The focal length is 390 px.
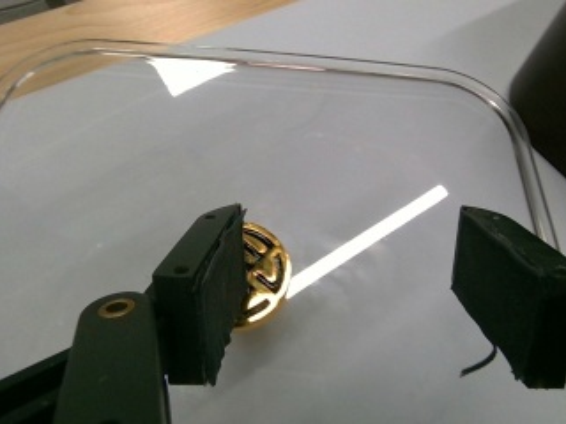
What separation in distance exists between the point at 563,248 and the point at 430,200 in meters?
0.06

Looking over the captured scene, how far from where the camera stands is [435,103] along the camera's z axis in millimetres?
190

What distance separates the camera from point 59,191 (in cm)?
16.9

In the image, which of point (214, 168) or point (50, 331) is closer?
point (50, 331)

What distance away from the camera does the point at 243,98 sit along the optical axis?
0.630 ft

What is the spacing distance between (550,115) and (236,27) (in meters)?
0.17

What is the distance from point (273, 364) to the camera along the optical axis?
5.33 inches

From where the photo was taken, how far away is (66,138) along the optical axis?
182 mm

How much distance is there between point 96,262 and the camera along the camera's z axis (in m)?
0.15

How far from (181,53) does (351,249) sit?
13.8 cm

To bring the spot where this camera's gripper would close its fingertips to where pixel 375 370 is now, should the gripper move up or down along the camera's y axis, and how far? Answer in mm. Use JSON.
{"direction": "down", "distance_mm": 49}

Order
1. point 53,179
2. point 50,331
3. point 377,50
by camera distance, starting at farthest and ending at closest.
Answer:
1. point 377,50
2. point 53,179
3. point 50,331

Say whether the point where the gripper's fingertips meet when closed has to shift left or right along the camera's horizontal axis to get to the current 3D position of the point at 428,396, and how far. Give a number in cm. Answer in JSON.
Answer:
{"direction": "right", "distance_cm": 3.1}

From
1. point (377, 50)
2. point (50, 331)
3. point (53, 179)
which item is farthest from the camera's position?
point (377, 50)

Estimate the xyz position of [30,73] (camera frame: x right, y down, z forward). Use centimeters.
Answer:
(-12.6, -7.0, 20.4)

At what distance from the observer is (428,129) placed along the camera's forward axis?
0.597ft

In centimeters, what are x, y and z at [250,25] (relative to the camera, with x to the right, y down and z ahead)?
(-1.8, -10.5, 21.8)

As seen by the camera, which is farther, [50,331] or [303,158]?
[303,158]

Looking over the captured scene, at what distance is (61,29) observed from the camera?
22.2cm

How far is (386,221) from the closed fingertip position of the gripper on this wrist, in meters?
0.05

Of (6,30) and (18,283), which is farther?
(6,30)

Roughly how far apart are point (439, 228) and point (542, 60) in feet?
0.30

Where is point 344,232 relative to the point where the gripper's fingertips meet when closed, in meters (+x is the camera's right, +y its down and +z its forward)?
(0.006, 0.001, 0.046)

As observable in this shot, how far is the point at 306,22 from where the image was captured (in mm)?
220

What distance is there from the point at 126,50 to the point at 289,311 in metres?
0.16

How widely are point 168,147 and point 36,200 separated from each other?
0.06 metres

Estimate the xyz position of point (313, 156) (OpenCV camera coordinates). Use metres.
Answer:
(0.015, -0.025, 0.175)
